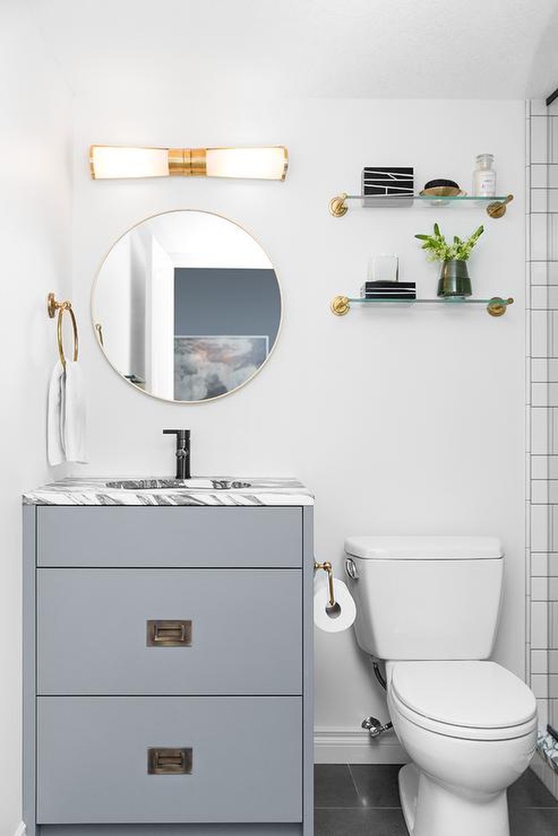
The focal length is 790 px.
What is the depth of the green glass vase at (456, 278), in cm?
262.5
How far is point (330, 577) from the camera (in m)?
2.23
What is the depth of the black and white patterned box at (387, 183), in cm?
264.3
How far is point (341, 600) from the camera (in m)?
2.24
